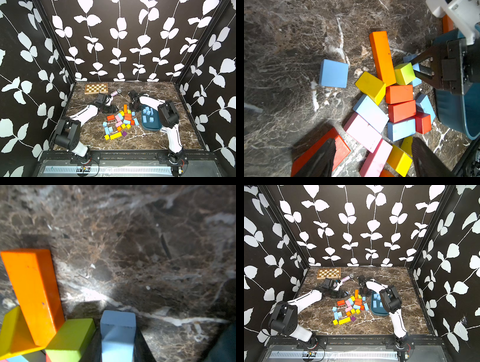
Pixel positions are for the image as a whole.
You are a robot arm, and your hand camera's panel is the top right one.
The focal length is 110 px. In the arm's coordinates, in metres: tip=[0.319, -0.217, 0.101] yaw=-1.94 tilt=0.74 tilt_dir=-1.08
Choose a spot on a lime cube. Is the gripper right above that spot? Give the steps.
Lime cube: pixel (404, 74)
Where the gripper would land: (342, 118)
Gap right in the image ≈ 0.097 m
Gap up in the image ≈ 0.065 m
Image right, in the arm's axes = (cos(yaw), sin(yaw)) = (cos(-1.94), sin(-1.94)) = (-0.361, -0.933)
Image up, in the arm's axes = (-sin(yaw), cos(yaw)) = (0.933, -0.361)
Move = gap right · image right + gap up · image up = 0.097 · (-0.361, -0.933) + 0.065 · (0.933, -0.361) = (0.026, -0.114) m
Goal = tip + move = (0.319, -0.217) + (0.026, -0.114) = (0.345, -0.331) m
Length of the move = √(0.026² + (-0.114)²) = 0.117 m
Lined up (within 0.02 m)? 0.117 ≥ 0.02, so no
